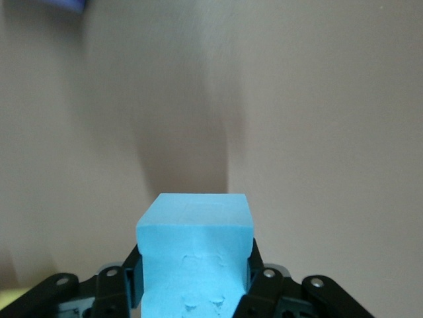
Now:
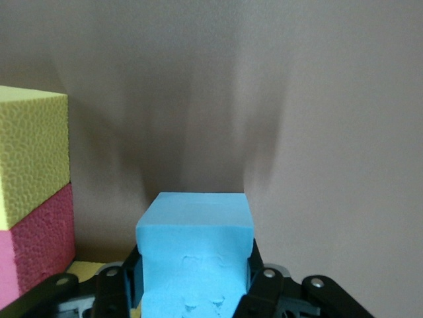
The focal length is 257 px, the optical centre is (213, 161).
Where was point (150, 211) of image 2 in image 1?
moved
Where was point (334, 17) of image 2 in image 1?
hidden
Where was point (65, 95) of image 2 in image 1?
hidden
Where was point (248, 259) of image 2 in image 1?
on the gripper
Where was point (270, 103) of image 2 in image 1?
hidden
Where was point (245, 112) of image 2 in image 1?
hidden
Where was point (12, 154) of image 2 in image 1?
out of view
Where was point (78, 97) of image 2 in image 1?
hidden
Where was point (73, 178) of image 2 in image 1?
out of view
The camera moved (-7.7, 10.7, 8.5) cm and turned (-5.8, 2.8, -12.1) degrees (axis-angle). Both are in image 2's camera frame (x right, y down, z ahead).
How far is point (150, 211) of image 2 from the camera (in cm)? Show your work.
Same point in image 1: it moved, so can't triangulate
Depth by eye ≈ 14.5 cm
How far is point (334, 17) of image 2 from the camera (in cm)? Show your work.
Same point in image 1: hidden, so can't triangulate
Depth by eye ≈ 15.2 cm
